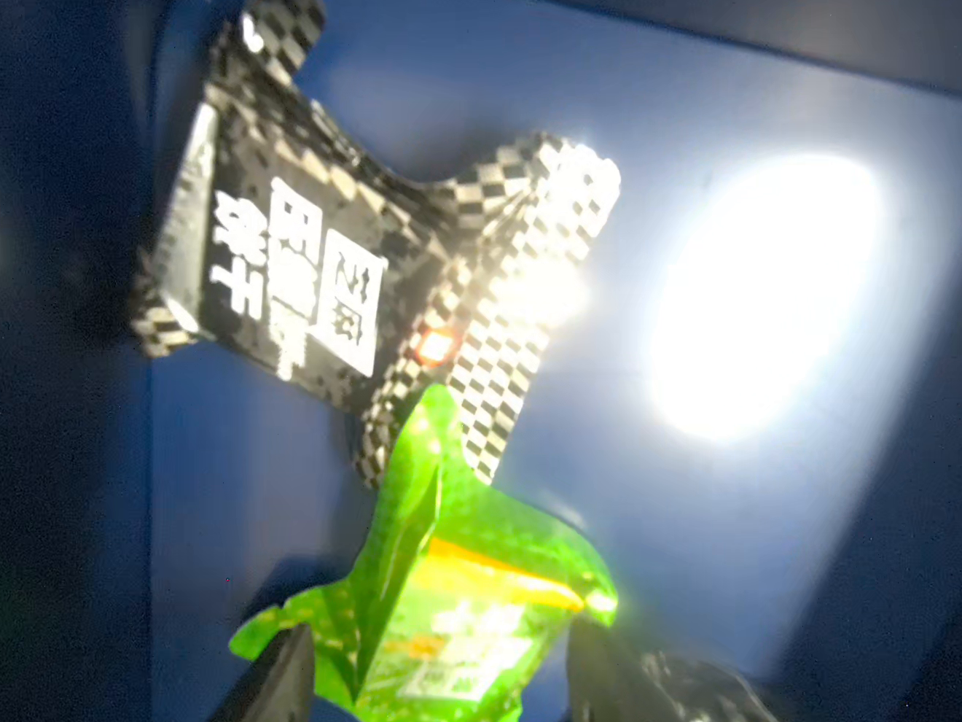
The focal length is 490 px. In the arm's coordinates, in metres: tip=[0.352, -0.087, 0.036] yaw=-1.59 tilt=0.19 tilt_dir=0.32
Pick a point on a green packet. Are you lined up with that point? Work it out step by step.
Green packet: at (436, 618)
Going straight down, the gripper lands at: (447, 636)
Gap right in the image ≈ -0.002 m
Gap up in the image ≈ 0.007 m
Image right, in the arm's axes = (cos(yaw), sin(yaw)) = (cos(-1.59), sin(-1.59)) = (-0.019, -1.000)
Image up, in the arm's axes = (-sin(yaw), cos(yaw)) = (1.000, -0.019)
Move = gap right × image right + gap up × image up = -0.002 × (-0.019, -1.000) + 0.007 × (1.000, -0.019) = (0.007, 0.002) m
Goal = tip + move = (0.352, -0.087) + (0.007, 0.002) = (0.359, -0.085) m
Length of the move = √(0.007² + 0.002²) = 0.007 m
Lined up (within 0.02 m)? 0.007 < 0.02, so yes
